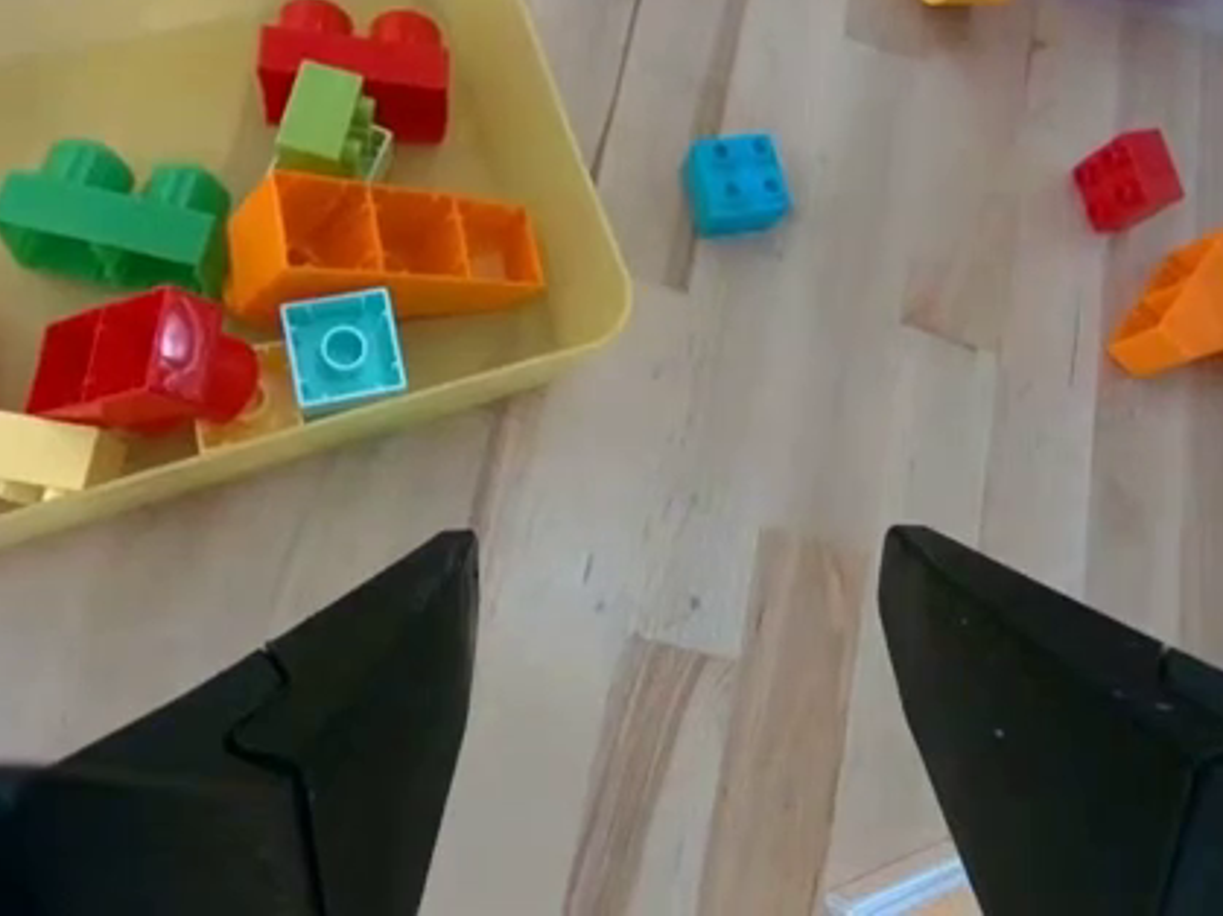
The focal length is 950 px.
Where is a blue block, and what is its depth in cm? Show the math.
Pixel: (734, 185)
Opposite edges: (727, 138), (746, 233)
Apparent size = sqrt((746 - 727)^2 + (233 - 138)^2) = 97 px
Physical size ≈ 3.6 cm
Distance from the camera = focal length * physical size / apparent size = 950 * 3.6 / 97 = 35.3 cm
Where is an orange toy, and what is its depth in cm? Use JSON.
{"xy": [1209, 313], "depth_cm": 37.4}
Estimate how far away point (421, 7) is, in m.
0.370
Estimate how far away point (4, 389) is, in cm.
30.4
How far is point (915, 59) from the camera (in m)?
0.413
